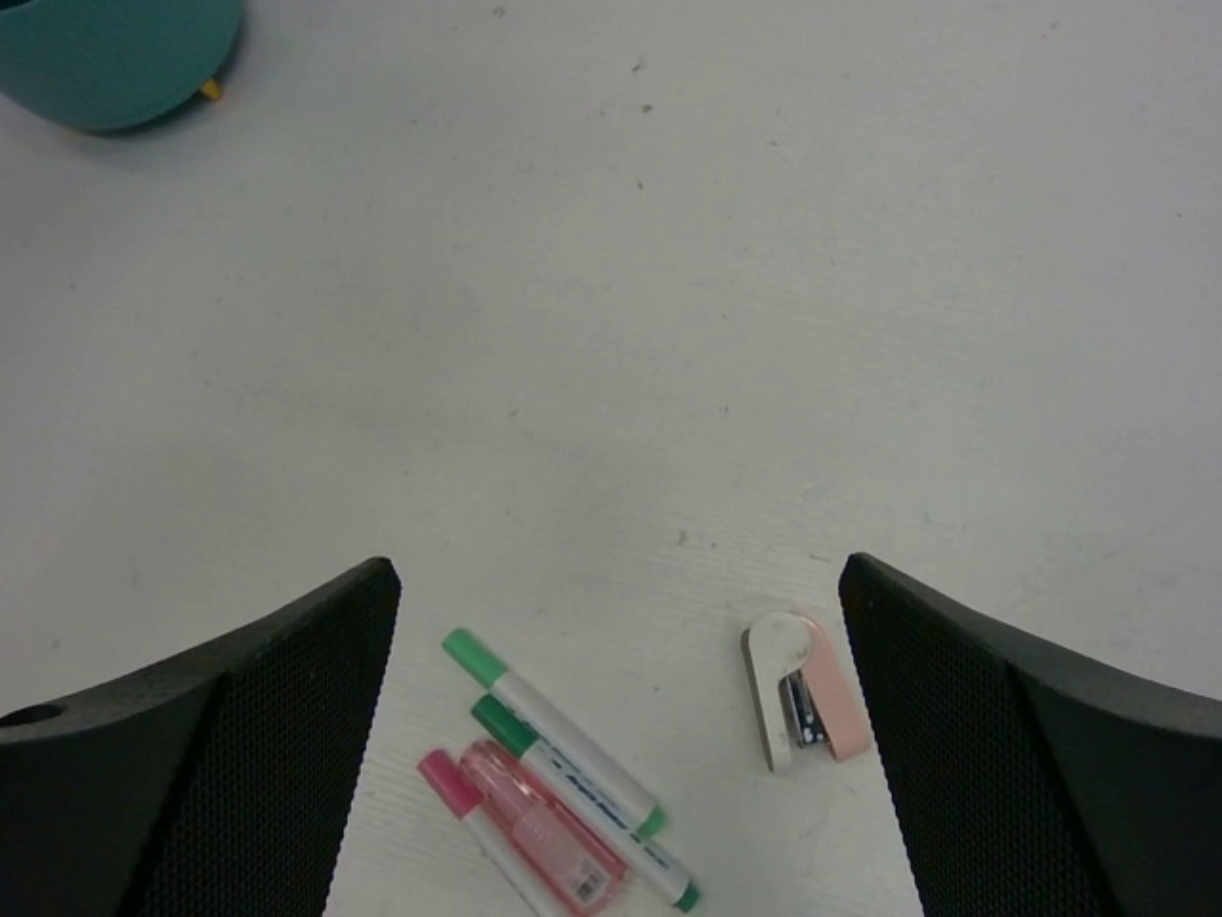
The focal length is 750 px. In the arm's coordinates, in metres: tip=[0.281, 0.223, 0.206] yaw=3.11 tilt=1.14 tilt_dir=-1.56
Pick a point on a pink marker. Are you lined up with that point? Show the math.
Pink marker: at (579, 868)
Where the gripper would land, going straight down: (664, 621)
Offset right in the picture ~ -0.036 m
Offset up in the picture ~ -0.102 m
Picture right, in the arm's axes = (cos(yaw), sin(yaw)) = (cos(3.11), sin(3.11)) = (-1.000, 0.032)
Picture up, in the arm's axes = (-sin(yaw), cos(yaw)) = (-0.032, -1.000)
Move = offset right * picture right + offset up * picture up = -0.036 * (-1.000, 0.032) + (-0.102) * (-0.032, -1.000) = (0.039, 0.101) m
Goal = tip + move = (0.281, 0.223) + (0.039, 0.101) = (0.320, 0.324) m
Distance to move = sqrt(0.039**2 + 0.101**2) = 0.108 m
Lined up (within 0.02 m)? 0.108 >= 0.02, so no
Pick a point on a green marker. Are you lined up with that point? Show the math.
Green marker: at (506, 686)
Where the gripper would land, going straight down: (664, 621)
Offset right in the picture ~ -0.069 m
Offset up in the picture ~ -0.029 m
Picture right, in the arm's axes = (cos(yaw), sin(yaw)) = (cos(3.11), sin(3.11)) = (-1.000, 0.032)
Picture up, in the arm's axes = (-sin(yaw), cos(yaw)) = (-0.032, -1.000)
Move = offset right * picture right + offset up * picture up = -0.069 * (-1.000, 0.032) + (-0.029) * (-0.032, -1.000) = (0.070, 0.027) m
Goal = tip + move = (0.281, 0.223) + (0.070, 0.027) = (0.351, 0.250) m
Distance to move = sqrt(0.070**2 + 0.027**2) = 0.075 m
Lined up (within 0.02 m)? 0.075 >= 0.02, so no
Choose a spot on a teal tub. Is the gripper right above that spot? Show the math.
Teal tub: at (90, 65)
Where the gripper would land, going straight down: (664, 621)
Offset right in the picture ~ -0.272 m
Offset up in the picture ~ 0.262 m
Picture right, in the arm's axes = (cos(yaw), sin(yaw)) = (cos(3.11), sin(3.11)) = (-1.000, 0.032)
Picture up, in the arm's axes = (-sin(yaw), cos(yaw)) = (-0.032, -1.000)
Move = offset right * picture right + offset up * picture up = -0.272 * (-1.000, 0.032) + 0.262 * (-0.032, -1.000) = (0.264, -0.271) m
Goal = tip + move = (0.281, 0.223) + (0.264, -0.271) = (0.545, -0.048) m
Distance to move = sqrt(0.264**2 + (-0.271)**2) = 0.378 m
Lined up (within 0.02 m)? 0.378 >= 0.02, so no
